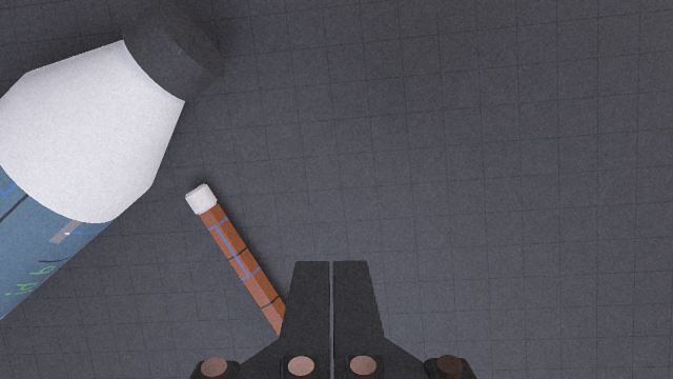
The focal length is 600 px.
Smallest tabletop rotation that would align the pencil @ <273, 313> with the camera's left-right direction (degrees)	59
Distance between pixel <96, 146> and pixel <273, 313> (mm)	90
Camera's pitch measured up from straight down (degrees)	17
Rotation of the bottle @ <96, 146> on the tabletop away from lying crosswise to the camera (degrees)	40
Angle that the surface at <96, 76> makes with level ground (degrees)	33
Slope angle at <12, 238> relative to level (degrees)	28
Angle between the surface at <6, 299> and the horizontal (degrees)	65
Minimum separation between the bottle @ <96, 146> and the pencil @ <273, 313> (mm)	14
